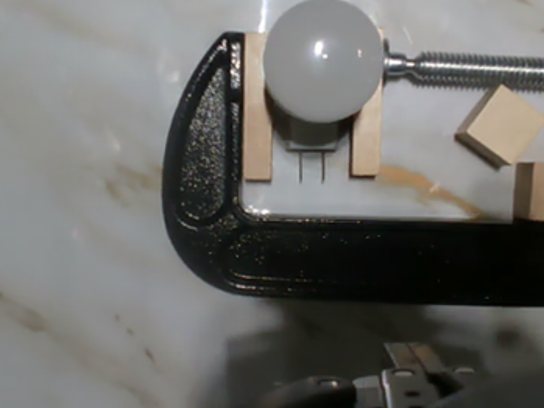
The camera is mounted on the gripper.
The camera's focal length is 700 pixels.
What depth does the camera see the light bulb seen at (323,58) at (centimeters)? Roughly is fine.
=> Close to 27 centimeters.
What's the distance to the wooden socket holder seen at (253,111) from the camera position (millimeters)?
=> Maybe 361 millimeters.
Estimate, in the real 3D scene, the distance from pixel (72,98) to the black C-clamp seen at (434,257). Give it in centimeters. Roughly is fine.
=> I'd say 21 centimeters.
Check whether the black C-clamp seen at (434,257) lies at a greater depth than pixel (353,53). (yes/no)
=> Yes.
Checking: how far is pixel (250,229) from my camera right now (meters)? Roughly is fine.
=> Depth: 0.38 meters.
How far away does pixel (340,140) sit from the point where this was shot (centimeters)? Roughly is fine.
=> Maybe 38 centimeters.
